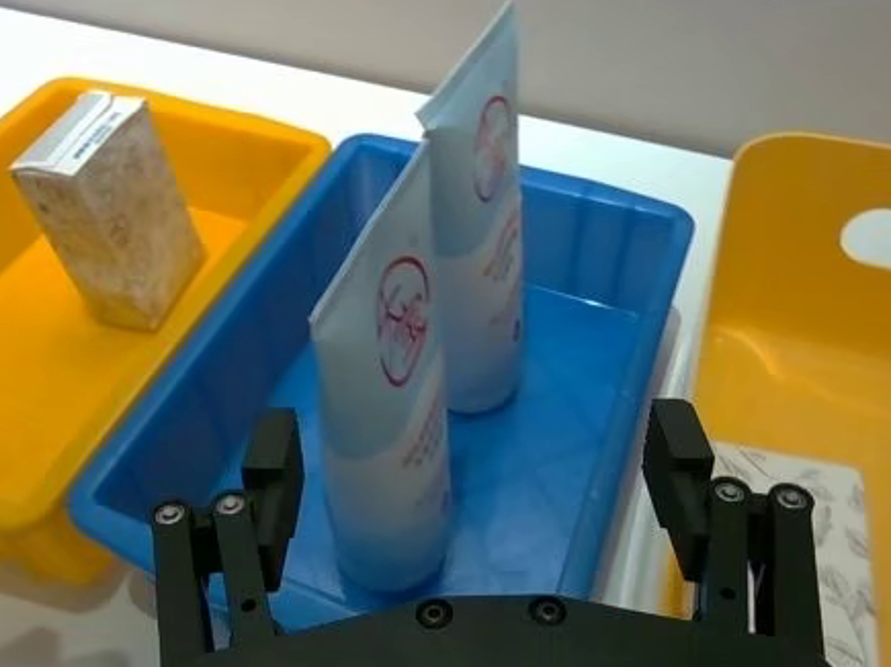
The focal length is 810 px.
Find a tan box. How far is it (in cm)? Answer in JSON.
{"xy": [95, 179], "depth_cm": 33.2}
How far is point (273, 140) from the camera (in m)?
0.40
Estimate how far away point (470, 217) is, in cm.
27.5
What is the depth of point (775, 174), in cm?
33.8
